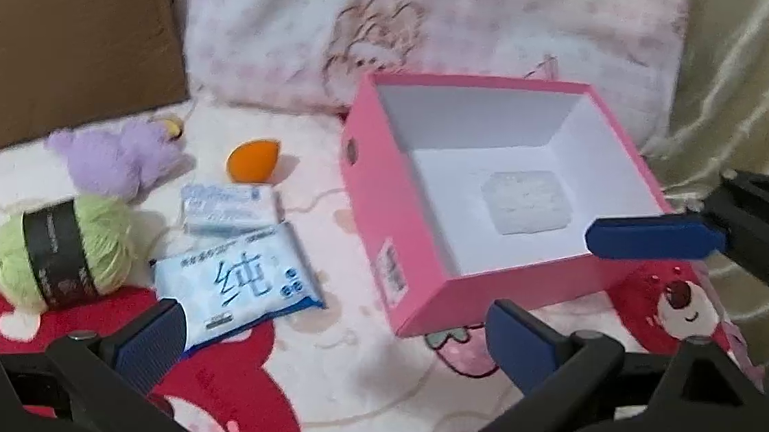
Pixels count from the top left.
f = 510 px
### Advising a photographer using on-camera flash on two matching objects: which risks being underexposed, the pale packet at (523, 201) or the green yarn ball at (64, 254)?
The pale packet

### If this camera image were flipped horizontally twice, which side of the green yarn ball at (64, 254) would the blue wipes pack at (239, 287) be on: right or left?
Right

### After a quarter turn to the left, which edge would the orange sponge egg at (250, 160) be closer to, the top or bottom?
Bottom

### Scanning sideways across the image, starting from which edge, left or right, would the blue wipes pack at (239, 287) turn up sooner?
Left

### From the viewpoint of someone facing the lens, which side is the pale packet at (523, 201) on when compared to the purple plush at (118, 160), left or right?
Left

### In the camera image, the purple plush at (118, 160) is absent from which side of the pale packet at (523, 201): right or left?
Right

